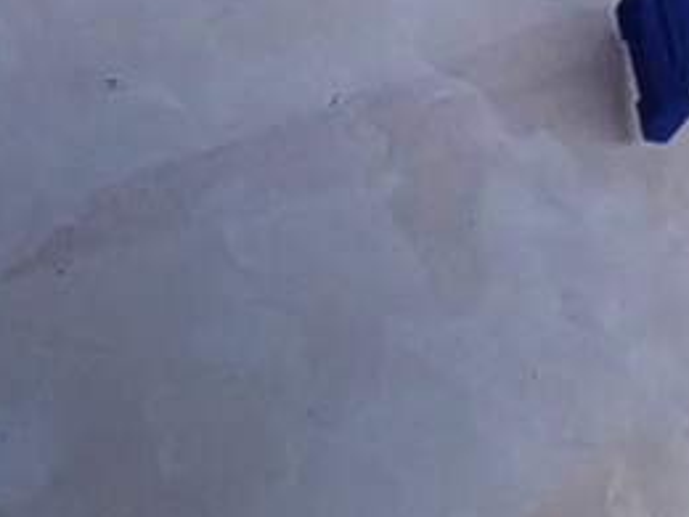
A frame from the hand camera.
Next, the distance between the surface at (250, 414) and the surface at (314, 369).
0.010 meters.
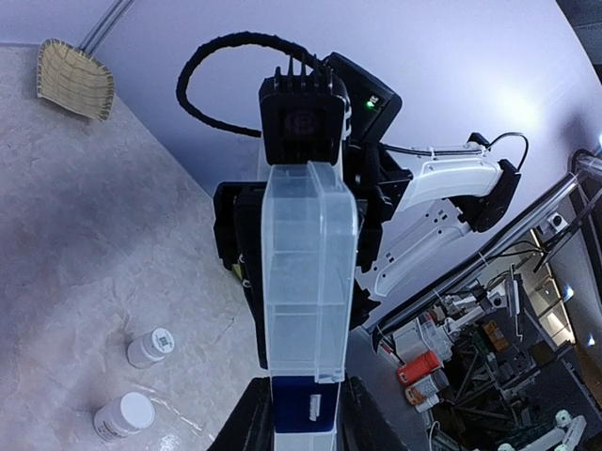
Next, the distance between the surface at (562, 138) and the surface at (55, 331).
1.003 meters.
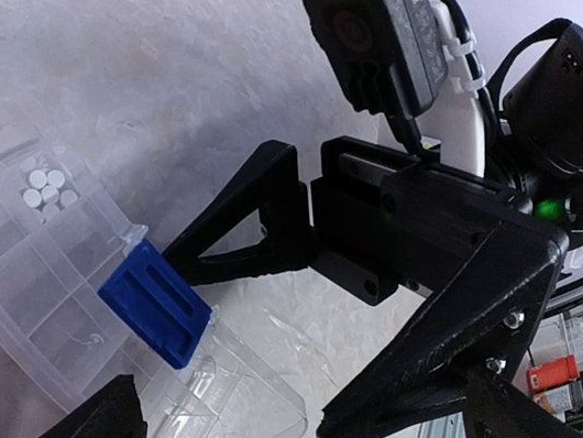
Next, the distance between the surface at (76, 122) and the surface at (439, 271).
0.177 meters.
